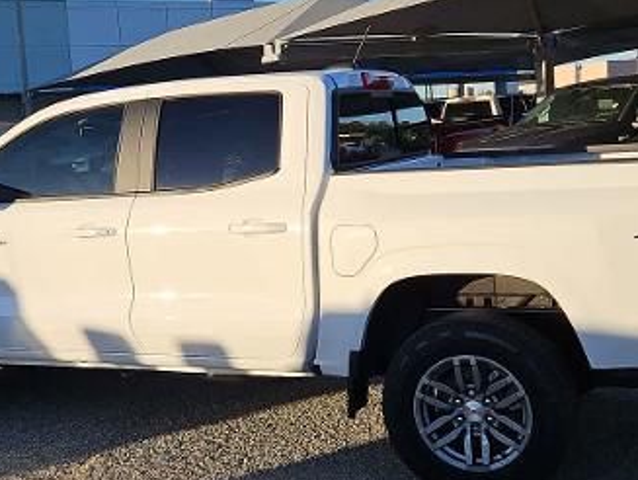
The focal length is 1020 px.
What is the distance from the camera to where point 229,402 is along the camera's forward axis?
19.9 ft

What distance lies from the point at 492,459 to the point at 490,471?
57 millimetres

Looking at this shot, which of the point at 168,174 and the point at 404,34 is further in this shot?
the point at 404,34

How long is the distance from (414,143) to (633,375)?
211 cm

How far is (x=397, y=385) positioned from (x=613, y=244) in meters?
1.09

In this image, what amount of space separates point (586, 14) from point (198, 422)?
12359 mm

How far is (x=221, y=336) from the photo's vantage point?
4.87 meters

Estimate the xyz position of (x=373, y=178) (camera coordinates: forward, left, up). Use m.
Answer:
(4.56, -0.24, 0.27)

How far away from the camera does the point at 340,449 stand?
518 centimetres

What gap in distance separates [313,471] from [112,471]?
3.25 ft

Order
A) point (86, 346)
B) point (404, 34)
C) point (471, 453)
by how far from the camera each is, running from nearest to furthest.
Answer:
point (471, 453), point (86, 346), point (404, 34)

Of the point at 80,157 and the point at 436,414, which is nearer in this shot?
the point at 436,414

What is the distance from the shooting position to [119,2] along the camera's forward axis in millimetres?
42550

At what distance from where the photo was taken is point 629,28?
19431 millimetres

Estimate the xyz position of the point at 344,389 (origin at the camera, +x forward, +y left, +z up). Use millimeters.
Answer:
(6273, -153, -913)

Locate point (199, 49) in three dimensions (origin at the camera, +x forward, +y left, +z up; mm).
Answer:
(20423, 2384, 3805)

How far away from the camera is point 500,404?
4.35m

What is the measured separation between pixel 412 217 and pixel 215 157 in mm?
1157

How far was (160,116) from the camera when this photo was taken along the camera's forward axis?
5.24 m

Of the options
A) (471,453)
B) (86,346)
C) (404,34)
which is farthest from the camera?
(404,34)

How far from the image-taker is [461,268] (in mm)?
4314

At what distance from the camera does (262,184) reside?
15.8 ft

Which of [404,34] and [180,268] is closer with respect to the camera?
[180,268]
